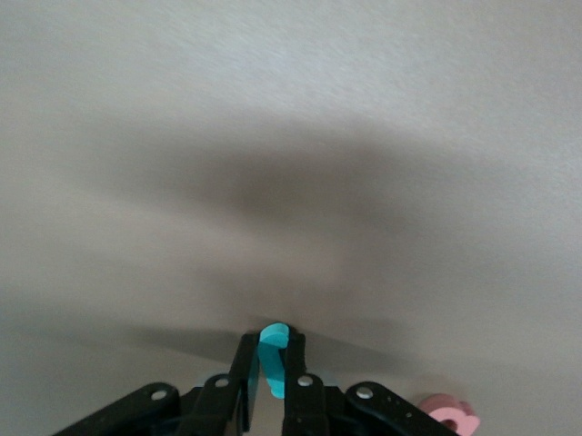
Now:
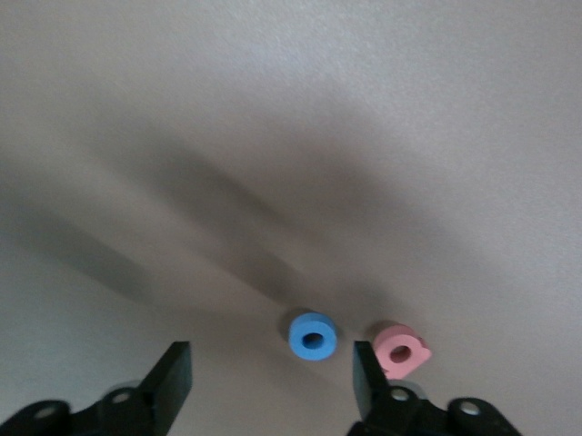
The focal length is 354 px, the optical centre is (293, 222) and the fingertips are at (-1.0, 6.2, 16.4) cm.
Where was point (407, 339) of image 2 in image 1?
[448, 411]
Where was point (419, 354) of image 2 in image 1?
[466, 424]
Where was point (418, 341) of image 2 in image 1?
[461, 410]
